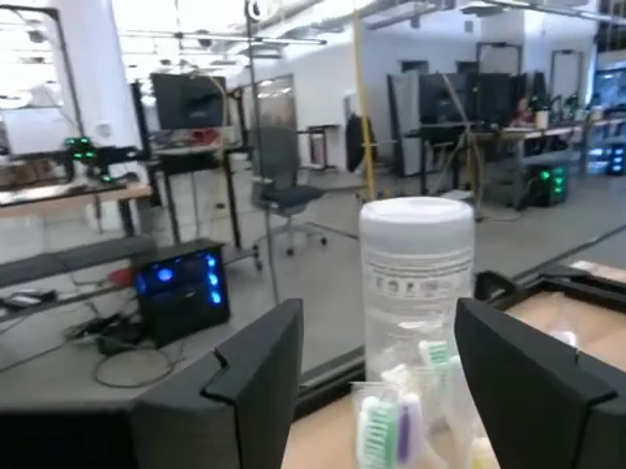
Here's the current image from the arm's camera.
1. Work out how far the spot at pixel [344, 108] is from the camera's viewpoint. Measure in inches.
239.8 inches.
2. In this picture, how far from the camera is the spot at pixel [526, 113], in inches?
186.7 inches.
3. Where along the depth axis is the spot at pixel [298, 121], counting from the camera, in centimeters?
632.6 centimeters.
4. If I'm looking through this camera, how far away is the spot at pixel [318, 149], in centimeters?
630.9 centimeters.
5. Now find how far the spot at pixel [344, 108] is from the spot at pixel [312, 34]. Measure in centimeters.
113.6 centimeters.
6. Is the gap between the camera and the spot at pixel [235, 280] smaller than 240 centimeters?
No.
